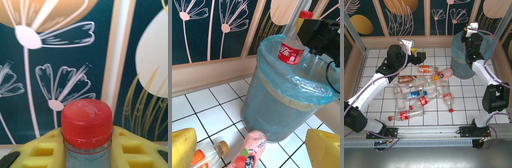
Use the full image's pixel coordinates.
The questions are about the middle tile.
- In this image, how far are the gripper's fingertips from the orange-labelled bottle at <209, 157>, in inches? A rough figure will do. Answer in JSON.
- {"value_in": 12}
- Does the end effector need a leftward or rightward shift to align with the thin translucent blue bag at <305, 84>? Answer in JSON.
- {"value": "right"}
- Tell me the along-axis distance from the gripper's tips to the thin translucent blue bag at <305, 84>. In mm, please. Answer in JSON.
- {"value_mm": 196}
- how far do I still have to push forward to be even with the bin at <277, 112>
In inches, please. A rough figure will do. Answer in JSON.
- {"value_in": 9}
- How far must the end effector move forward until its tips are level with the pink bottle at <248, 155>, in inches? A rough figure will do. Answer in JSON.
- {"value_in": 7}
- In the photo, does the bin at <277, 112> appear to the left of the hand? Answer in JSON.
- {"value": false}
